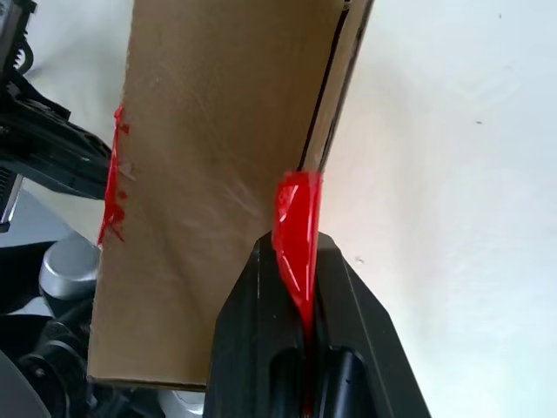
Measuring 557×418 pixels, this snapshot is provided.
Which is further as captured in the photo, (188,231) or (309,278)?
(188,231)

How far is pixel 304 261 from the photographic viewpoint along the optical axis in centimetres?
6.3

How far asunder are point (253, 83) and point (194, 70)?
0.063ft

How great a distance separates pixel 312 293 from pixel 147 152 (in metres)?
0.07

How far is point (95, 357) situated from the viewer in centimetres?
9.7

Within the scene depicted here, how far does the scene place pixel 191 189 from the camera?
0.361 ft

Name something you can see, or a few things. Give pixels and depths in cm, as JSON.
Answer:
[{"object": "red tape", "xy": [298, 228], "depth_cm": 6.3}]

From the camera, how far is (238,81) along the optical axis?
0.11 m

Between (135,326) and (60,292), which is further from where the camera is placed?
(60,292)

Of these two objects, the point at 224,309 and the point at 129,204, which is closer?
the point at 224,309

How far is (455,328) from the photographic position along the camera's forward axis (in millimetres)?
179

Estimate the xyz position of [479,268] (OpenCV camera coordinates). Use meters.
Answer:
(0.104, 0.031, 0.170)

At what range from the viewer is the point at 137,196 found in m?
0.10

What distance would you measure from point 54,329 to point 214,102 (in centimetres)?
33.7

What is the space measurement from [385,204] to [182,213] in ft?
0.38

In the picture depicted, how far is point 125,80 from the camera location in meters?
0.10

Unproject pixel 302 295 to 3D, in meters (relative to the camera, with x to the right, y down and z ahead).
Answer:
(0.005, 0.016, 0.061)

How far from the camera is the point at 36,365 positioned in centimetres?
29.8
